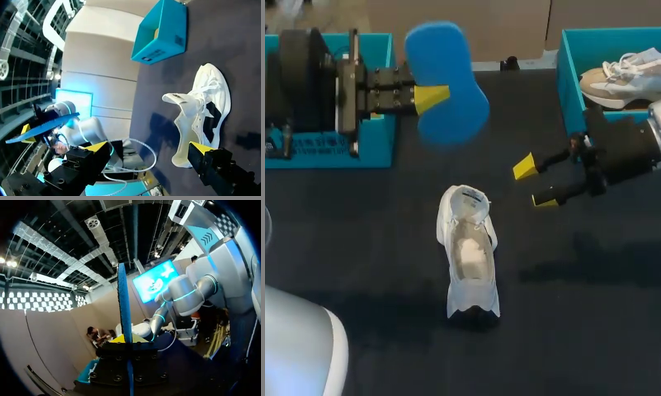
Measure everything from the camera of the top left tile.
### Could you check which is nearer to the camera, the shoe @ (205, 109) or the point at (70, 155)?
point at (70, 155)

### Tell me which of the point at (76, 154) and the point at (129, 112) sits nearer to the lens.
point at (76, 154)

### whats closer to the camera the point at (198, 147) or the point at (161, 175)
point at (198, 147)

### How far into the scene is the point at (103, 16), counting from the camera in mm? Digits only.
1494

